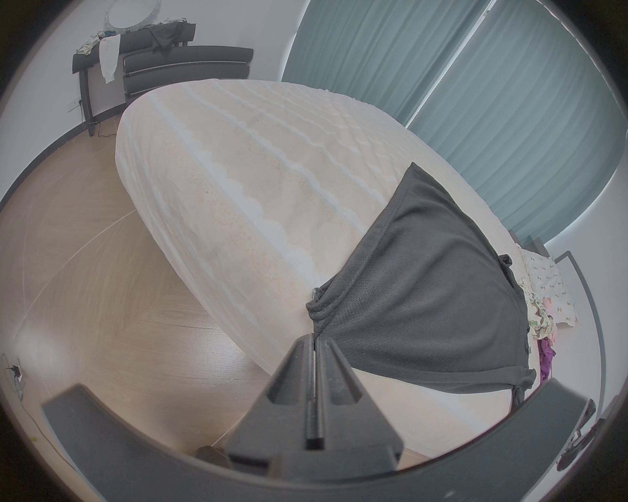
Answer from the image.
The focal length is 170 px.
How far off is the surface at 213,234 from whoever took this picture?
13 centimetres.
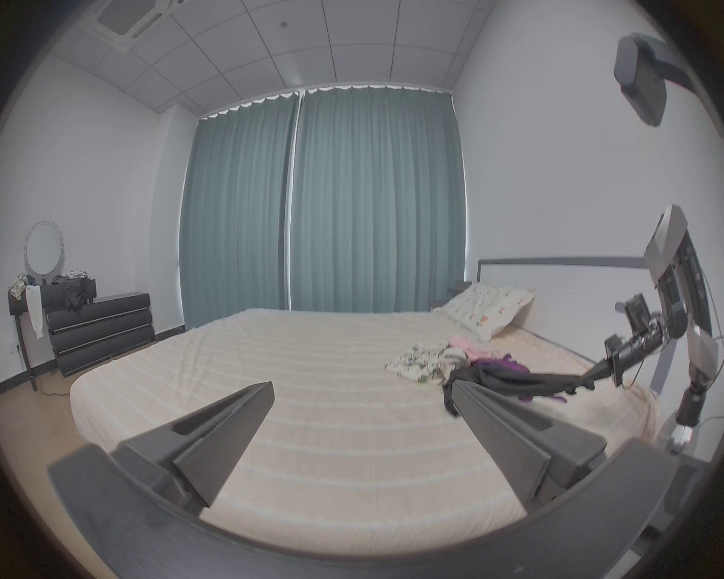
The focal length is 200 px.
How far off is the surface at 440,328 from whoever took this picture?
116 centimetres.
